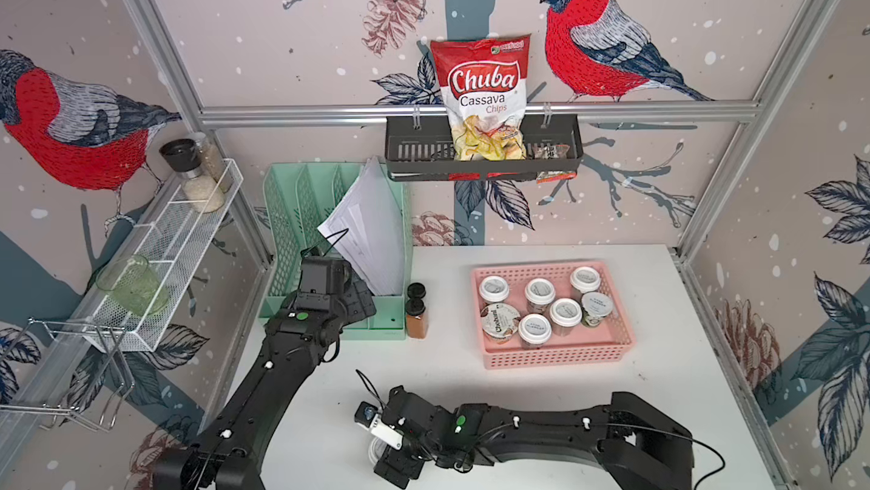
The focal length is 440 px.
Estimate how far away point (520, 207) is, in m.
1.199
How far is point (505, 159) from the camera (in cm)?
89.1
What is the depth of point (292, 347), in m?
0.554
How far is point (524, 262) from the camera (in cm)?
123.8
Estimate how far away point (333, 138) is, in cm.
102.9
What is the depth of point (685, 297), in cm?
114.4
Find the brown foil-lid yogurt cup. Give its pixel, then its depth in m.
(499, 322), 1.017 m
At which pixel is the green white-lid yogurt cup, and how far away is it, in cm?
(596, 305), 103.4 cm
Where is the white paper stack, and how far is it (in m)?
(366, 223), 0.972 m
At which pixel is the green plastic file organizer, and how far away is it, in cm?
(298, 198), 102.7 cm
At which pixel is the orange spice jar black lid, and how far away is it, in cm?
(417, 318), 100.0 cm
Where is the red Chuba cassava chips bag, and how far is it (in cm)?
(485, 127), 87.0 cm
